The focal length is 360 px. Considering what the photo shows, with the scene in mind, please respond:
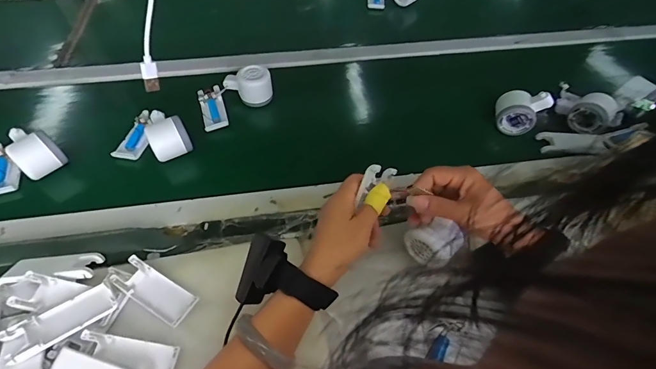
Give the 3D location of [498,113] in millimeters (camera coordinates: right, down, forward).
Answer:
(285, -118, 604)

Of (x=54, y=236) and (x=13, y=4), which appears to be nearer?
(x=54, y=236)

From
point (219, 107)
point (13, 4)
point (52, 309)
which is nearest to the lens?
point (52, 309)

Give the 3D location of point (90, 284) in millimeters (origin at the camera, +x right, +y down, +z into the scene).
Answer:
(-283, 118, 429)

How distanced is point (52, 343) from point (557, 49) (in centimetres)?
108.5

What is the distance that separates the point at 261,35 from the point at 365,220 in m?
0.691

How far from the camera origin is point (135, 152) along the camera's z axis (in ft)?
1.849

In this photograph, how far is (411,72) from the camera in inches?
27.54

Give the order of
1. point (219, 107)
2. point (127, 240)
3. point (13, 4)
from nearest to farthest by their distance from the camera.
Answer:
1. point (127, 240)
2. point (219, 107)
3. point (13, 4)

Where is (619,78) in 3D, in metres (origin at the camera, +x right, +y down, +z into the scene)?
(0.848, -0.309, 1.054)

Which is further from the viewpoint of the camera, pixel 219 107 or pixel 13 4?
pixel 13 4

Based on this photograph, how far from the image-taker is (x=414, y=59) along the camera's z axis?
735 mm

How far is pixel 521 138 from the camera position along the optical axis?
2.020 feet

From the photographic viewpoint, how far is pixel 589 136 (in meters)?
0.610

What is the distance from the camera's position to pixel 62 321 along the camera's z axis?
38.3 centimetres

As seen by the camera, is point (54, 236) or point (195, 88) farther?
point (195, 88)

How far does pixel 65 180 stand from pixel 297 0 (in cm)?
63.1

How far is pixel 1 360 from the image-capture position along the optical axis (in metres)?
0.357

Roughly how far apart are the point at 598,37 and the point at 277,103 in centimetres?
78.7

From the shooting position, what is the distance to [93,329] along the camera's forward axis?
398mm

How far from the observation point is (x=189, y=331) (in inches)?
15.74

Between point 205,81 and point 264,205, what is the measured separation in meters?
0.300

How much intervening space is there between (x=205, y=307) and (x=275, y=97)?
1.280 ft
